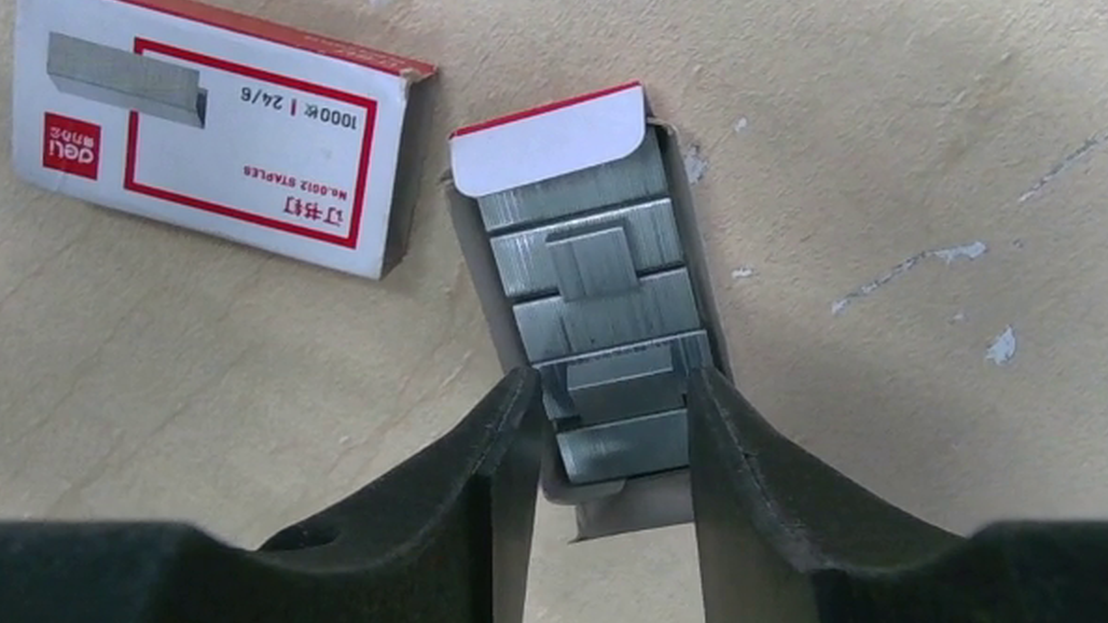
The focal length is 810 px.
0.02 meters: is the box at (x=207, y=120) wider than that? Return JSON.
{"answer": true}
